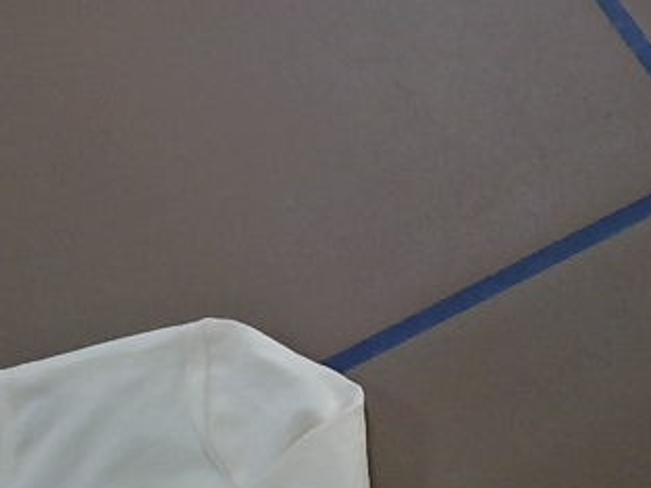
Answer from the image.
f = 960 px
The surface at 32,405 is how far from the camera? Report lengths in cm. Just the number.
47.5
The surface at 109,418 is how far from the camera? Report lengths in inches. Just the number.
18.2
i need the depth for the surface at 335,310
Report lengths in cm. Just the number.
46.2
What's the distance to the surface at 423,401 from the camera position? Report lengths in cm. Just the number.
43.4
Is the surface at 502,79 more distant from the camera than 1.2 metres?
nope
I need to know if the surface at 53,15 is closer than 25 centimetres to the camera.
nope
